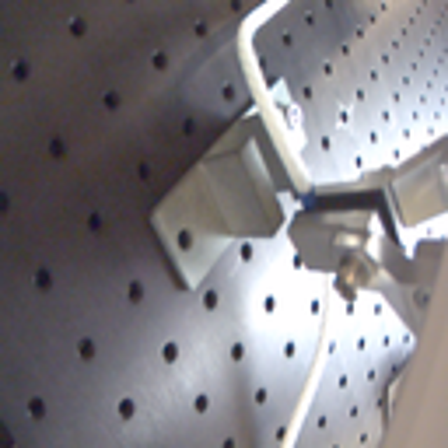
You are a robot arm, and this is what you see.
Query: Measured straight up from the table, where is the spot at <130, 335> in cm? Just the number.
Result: 0.0
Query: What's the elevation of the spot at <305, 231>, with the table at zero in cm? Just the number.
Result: 4.6
